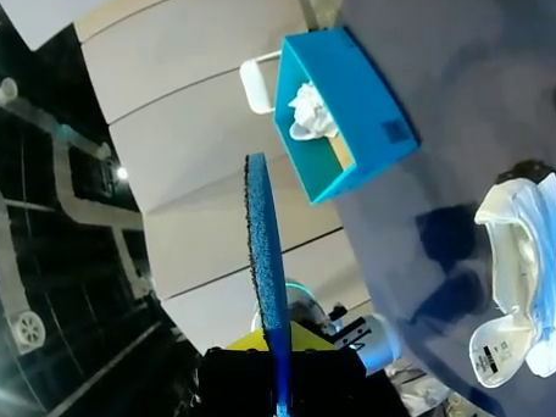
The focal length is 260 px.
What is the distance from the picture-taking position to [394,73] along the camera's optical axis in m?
0.382

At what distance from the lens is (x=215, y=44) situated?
5.460 ft

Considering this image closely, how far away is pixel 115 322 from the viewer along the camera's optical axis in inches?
158.59

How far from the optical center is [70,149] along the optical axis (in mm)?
3711

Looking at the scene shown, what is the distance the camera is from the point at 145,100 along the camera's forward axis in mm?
1686

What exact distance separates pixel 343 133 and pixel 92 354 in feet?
16.641

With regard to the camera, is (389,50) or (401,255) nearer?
(389,50)

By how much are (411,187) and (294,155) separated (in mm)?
383

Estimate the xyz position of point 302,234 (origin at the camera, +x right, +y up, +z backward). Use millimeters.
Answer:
(168, -176, -1718)

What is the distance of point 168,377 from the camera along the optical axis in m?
4.967

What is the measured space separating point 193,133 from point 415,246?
1760mm

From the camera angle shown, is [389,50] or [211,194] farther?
[211,194]

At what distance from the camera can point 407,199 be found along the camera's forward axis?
502 mm

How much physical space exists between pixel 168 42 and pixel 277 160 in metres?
1.317

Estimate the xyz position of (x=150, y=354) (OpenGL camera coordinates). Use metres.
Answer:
(-2.981, -3.290, -4.696)

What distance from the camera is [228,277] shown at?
5.366ft

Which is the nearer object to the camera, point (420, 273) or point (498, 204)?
point (498, 204)
